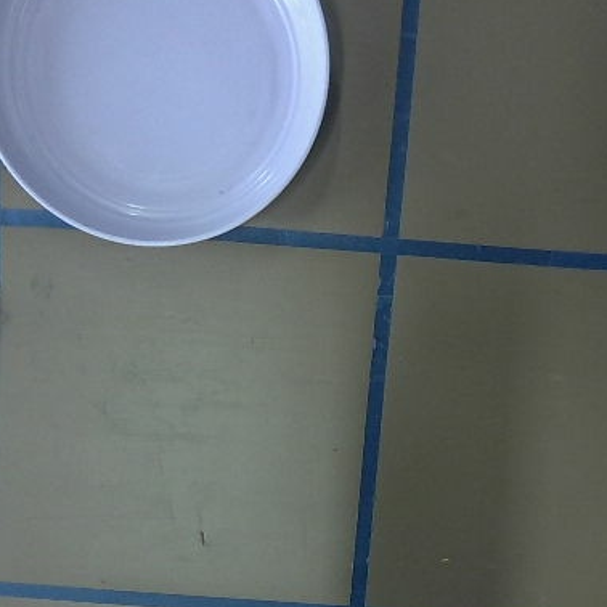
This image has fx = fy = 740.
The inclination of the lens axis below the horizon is 85 degrees.
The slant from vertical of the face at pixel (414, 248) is 90 degrees.
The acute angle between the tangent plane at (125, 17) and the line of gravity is 89 degrees.
